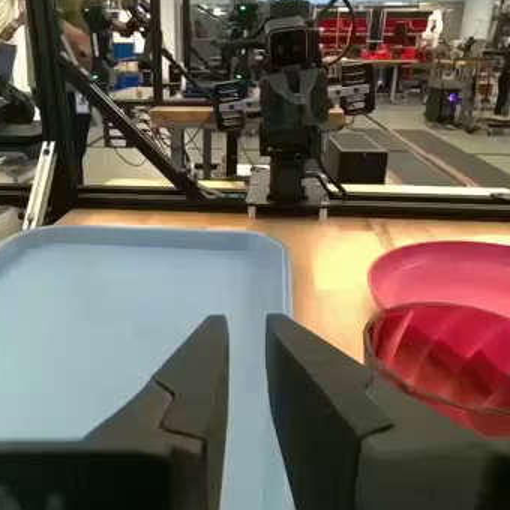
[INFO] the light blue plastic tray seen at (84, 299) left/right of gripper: left
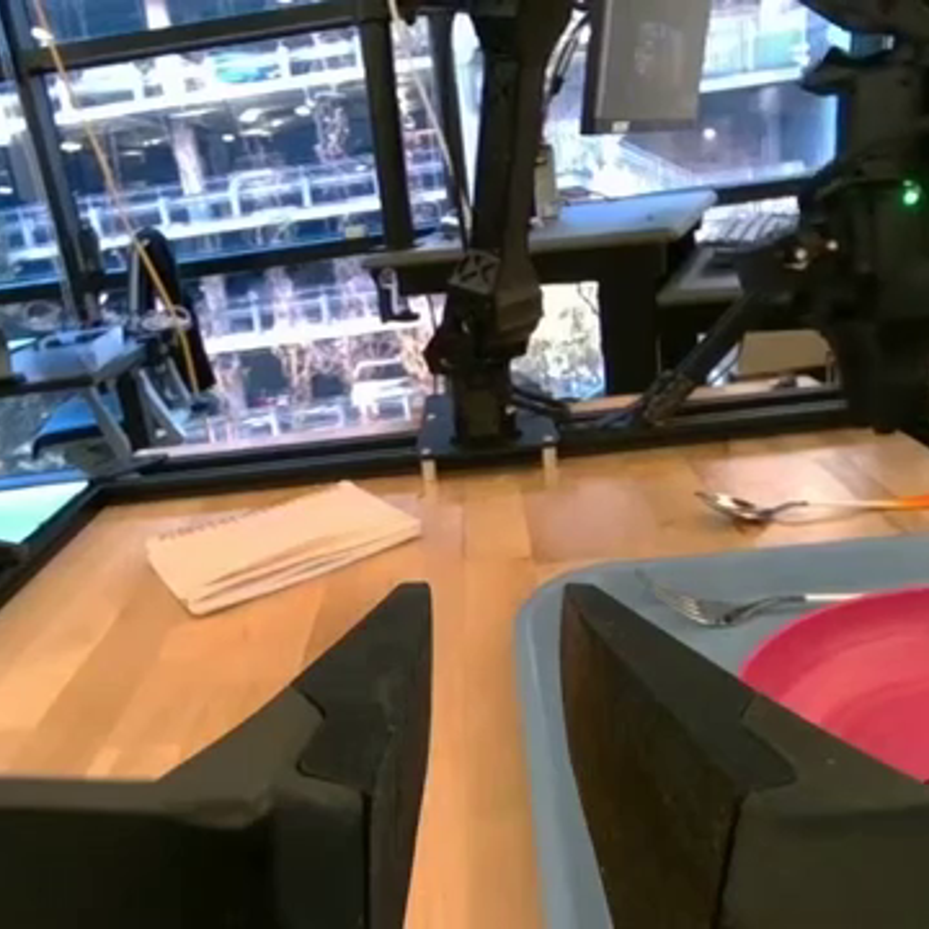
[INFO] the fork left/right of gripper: right
